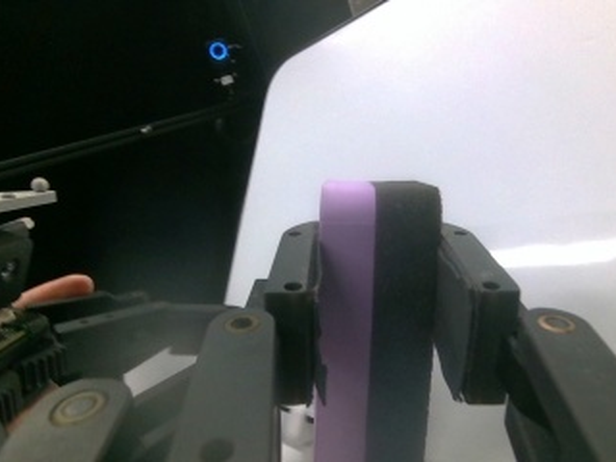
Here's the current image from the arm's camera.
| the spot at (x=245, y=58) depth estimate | 144.8 cm. |
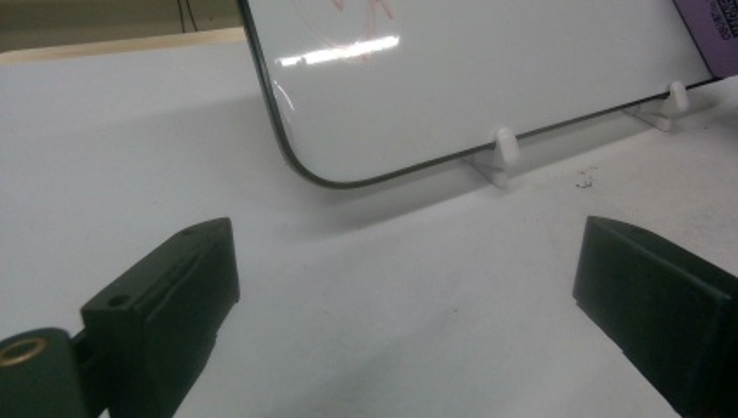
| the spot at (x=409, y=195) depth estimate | 22.4 cm. |
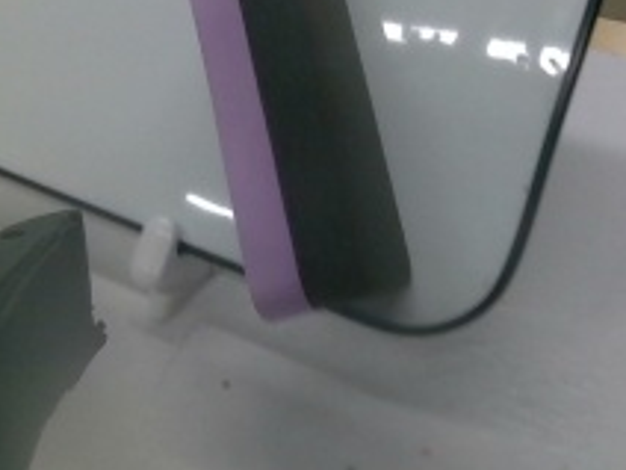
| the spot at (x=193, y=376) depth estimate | 20.2 cm. |
